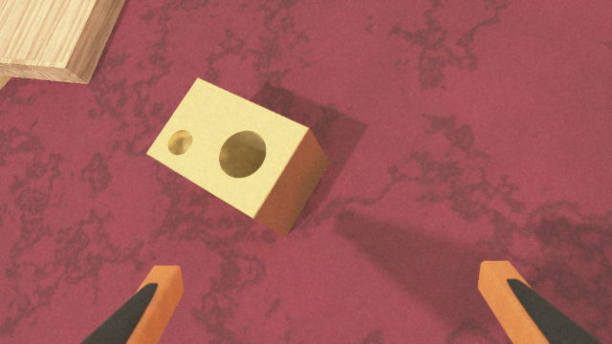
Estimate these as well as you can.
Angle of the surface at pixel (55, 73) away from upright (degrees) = 0
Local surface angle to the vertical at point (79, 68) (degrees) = 0
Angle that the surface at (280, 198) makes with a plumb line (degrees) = 0
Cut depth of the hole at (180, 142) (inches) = 0.3
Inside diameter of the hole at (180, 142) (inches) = 0.6
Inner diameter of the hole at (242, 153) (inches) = 1.0
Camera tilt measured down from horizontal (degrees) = 65
